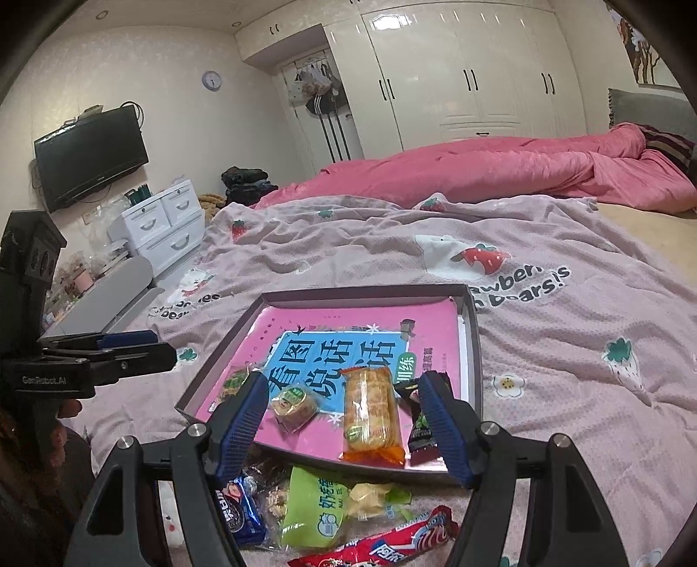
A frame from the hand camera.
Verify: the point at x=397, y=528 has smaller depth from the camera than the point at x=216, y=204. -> Yes
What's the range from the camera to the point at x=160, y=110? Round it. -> 4 ft
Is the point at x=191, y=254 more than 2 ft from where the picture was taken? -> Yes
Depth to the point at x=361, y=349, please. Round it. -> 1 ft
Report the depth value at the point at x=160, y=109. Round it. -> 4 ft
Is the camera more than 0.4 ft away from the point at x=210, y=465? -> No
